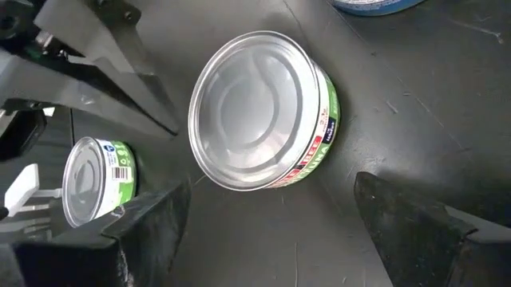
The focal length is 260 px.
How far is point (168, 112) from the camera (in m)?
0.145
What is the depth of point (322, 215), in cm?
14.1
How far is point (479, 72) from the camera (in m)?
0.110
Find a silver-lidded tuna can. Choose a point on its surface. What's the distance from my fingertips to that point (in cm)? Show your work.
Where the fingertips would meet: pixel (278, 187), depth ~ 10.9 cm
Silver-lidded tuna can: pixel (265, 112), depth ~ 12.2 cm
Ahead = object depth - fingertip depth = 12.2 - 10.9 = 1.3 cm
Right of the fingertips ~ -0.5 cm
Down from the fingertips ~ -3.3 cm
Straight-line distance = sqrt(ahead**2 + right**2 + down**2) = sqrt(1.3**2 + (-0.5)**2 + (-3.3)**2) = 3.6 cm
